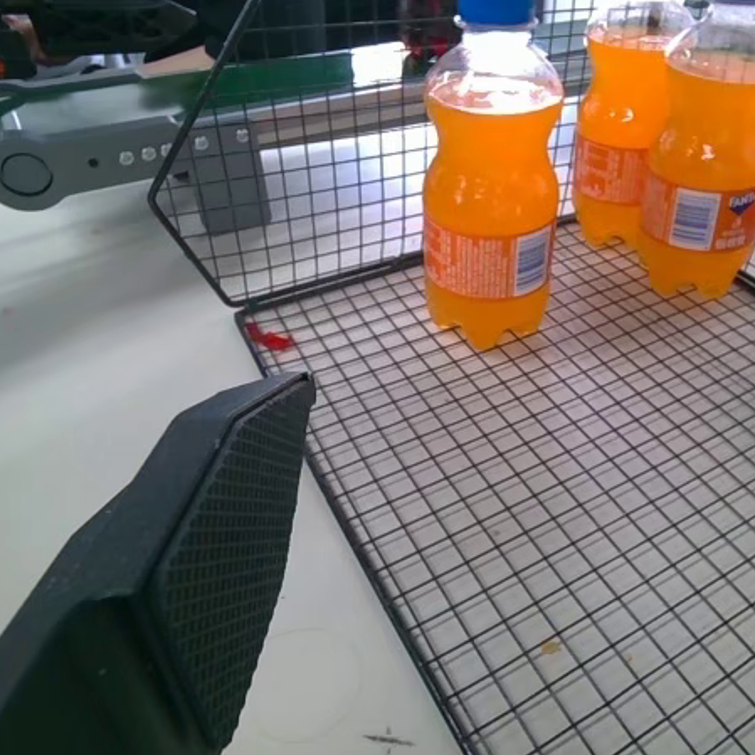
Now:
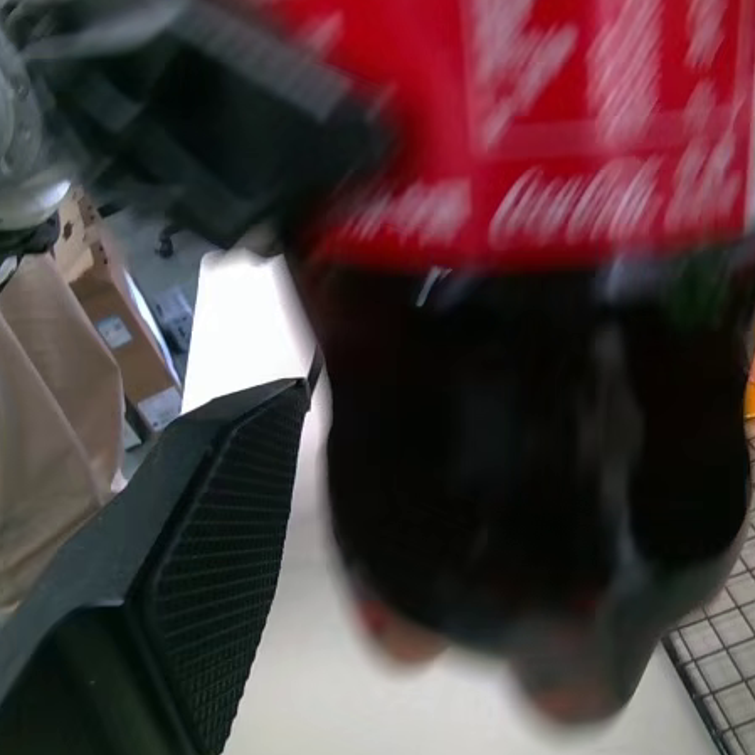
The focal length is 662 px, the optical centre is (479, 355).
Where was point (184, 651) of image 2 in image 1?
on the gripper
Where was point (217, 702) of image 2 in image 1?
on the gripper
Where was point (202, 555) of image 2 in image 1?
on the gripper
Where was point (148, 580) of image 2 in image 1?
on the gripper
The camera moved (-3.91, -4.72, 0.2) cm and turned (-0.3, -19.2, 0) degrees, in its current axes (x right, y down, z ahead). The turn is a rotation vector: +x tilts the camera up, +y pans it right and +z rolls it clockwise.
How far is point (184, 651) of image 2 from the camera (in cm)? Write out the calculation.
Match in image 1: it moves with the camera, so can't triangulate
Depth: about 6.1 cm
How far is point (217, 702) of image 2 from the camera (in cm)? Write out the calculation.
Match in image 1: it moves with the camera, so can't triangulate
Depth: about 6.6 cm
